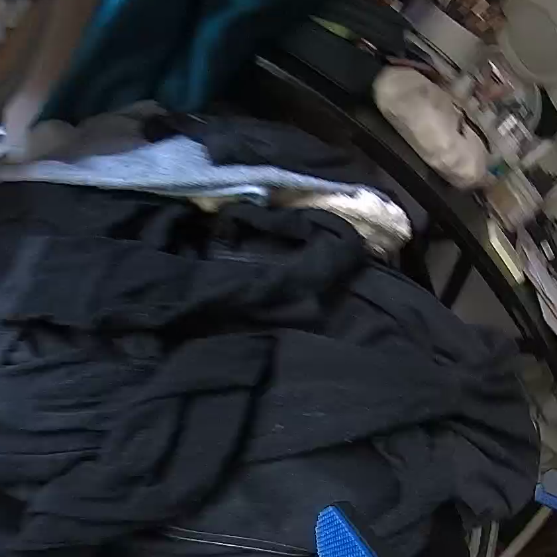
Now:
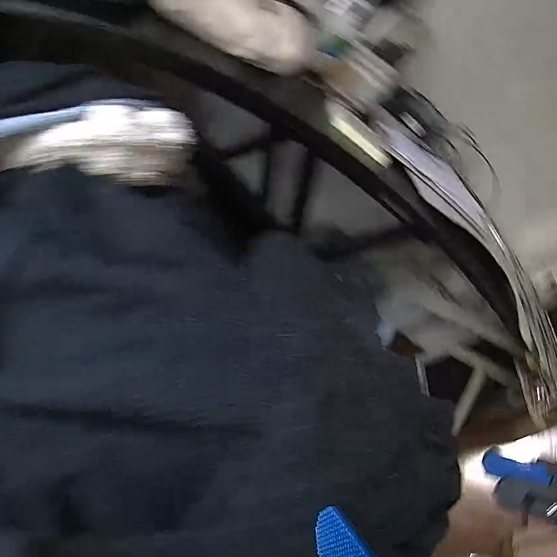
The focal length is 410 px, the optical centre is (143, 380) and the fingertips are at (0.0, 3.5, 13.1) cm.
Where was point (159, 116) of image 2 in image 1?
[395, 211]
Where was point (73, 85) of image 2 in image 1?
[344, 165]
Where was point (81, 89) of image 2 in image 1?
[349, 171]
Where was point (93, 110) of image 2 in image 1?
[361, 192]
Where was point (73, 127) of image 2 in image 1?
[348, 200]
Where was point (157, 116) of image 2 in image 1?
[395, 210]
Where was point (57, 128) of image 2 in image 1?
[338, 196]
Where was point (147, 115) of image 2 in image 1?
[389, 207]
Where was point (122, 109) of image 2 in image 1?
[376, 198]
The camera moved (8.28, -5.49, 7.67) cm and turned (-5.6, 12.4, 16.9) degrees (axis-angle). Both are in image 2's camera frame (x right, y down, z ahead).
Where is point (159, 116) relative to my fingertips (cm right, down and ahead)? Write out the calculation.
In image 1: (395, 211)
Lens distortion: too large to triangulate
Estimated depth ≈ 19.4 cm
Right of the camera ≈ 0.9 cm
Down from the camera ≈ -14.7 cm
From the fingertips = (right, down, depth) - fingertips = (0.9, -14.7, 19.4) - (0.0, 3.5, 13.1) = (0.9, -18.2, 6.3) cm
Between the fingers? no
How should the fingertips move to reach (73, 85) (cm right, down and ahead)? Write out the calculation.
In image 1: (344, 165)
Lens distortion: too large to triangulate
Estimated depth ≈ 18.6 cm
Right of the camera ≈ -4.0 cm
Down from the camera ≈ -16.8 cm
From the fingertips = (right, down, depth) - fingertips = (-4.0, -16.8, 18.6) - (0.0, 3.5, 13.1) = (-4.0, -20.3, 5.5) cm
Between the fingers? no
